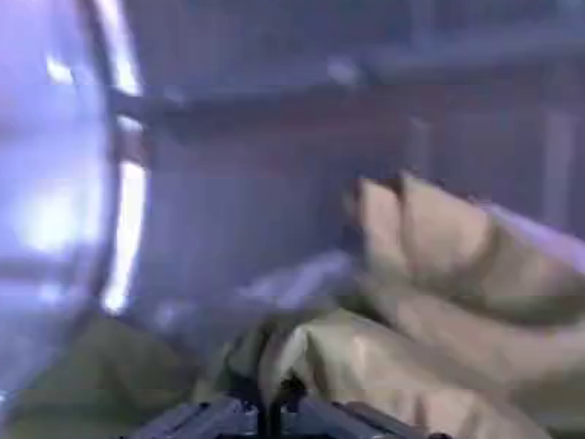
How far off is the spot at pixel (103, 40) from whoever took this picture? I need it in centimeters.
It's roughly 37.5 cm from the lens.
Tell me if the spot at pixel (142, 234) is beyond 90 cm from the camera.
no
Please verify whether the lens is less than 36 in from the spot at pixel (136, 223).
yes
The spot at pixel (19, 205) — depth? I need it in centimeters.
I'd estimate 35.1 cm.
